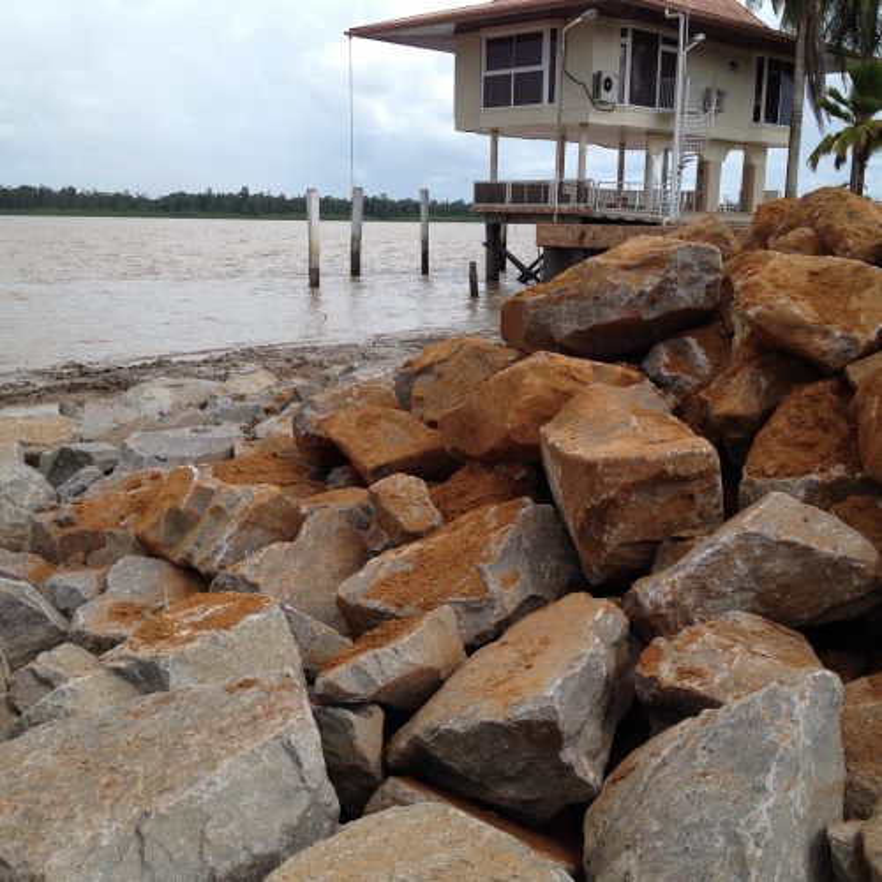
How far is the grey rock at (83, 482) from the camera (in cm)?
766.8
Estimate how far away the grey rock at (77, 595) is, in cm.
537.9
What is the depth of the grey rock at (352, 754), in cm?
361.3
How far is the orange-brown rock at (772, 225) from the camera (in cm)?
745.7
